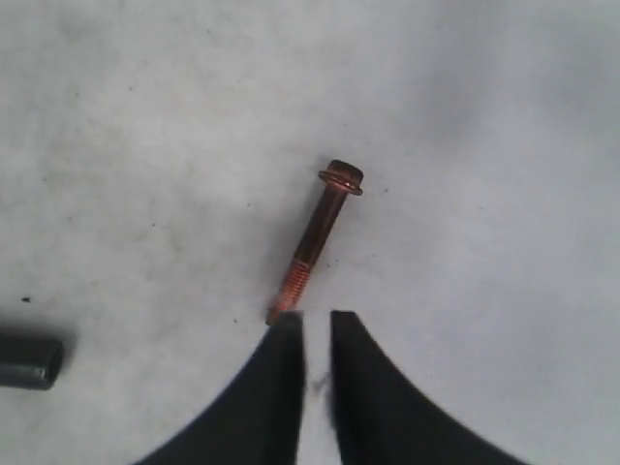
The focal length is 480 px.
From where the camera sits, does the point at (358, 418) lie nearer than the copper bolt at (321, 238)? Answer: Yes
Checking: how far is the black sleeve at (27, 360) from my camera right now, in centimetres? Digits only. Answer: 16.8
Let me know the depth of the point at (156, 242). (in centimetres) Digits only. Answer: 19.0
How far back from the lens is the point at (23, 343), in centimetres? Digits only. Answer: 17.6
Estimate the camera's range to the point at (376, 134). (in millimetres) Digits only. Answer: 210
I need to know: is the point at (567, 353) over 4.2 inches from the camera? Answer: Yes
